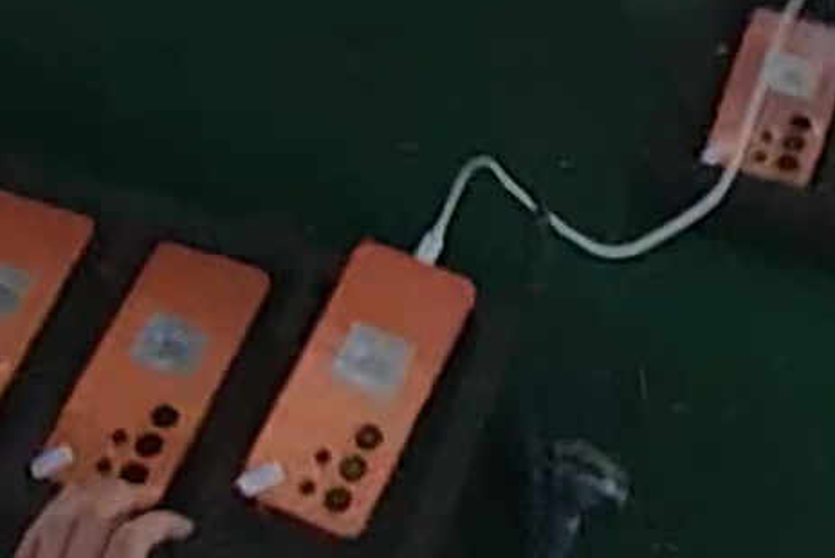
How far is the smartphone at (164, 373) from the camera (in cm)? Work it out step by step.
Edge pixels: (197, 249), (71, 483)
True span across the line of sight ≈ 15.4 cm
Apparent span = √((197 − 71)² + (483 − 249)²) = 266 px
Focal length ≈ 1370 px
Depth = focal length × true span / apparent span = 1370 × 15.4 / 266 = 79.3 cm
